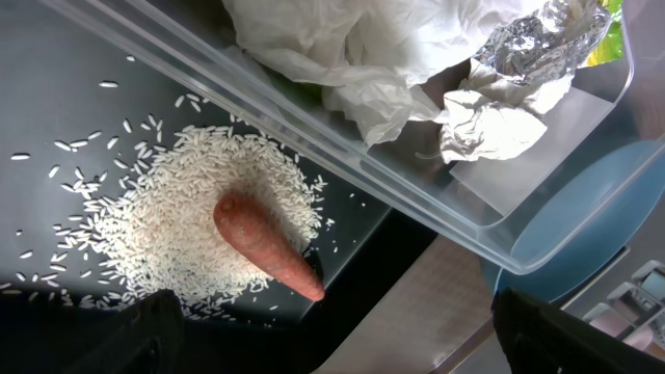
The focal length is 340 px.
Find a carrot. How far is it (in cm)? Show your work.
Location: (268, 244)
Edges: (254, 265), (285, 234)
Size in the image = √((285 - 254)² + (265 - 234)²) = 44 px
Real size ≈ 2.5 cm
Depth = focal length × real size / size in the image = 340 × 2.5 / 44 = 19.3 cm
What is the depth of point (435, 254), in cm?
32.2
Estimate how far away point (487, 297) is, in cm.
42.1
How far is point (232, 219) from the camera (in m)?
0.179
